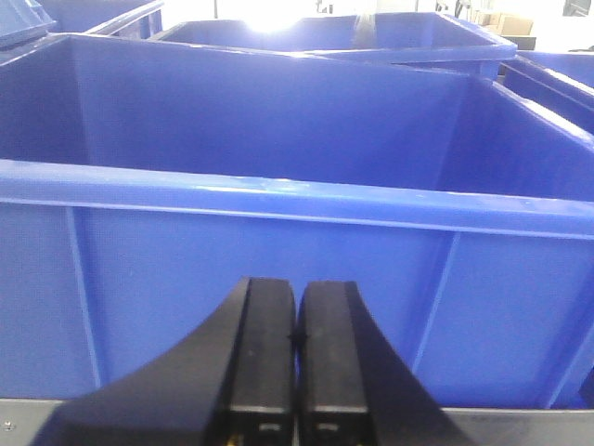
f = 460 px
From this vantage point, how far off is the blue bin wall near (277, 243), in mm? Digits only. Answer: 247
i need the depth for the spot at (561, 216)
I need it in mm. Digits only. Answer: 236
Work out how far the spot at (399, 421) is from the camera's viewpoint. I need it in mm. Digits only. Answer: 66
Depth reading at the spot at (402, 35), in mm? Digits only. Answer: 838
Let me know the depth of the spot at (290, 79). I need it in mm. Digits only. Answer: 529
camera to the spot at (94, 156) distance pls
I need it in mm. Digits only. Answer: 560
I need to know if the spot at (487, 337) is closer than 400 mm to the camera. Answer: yes
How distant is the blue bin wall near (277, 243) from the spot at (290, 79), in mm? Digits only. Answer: 326
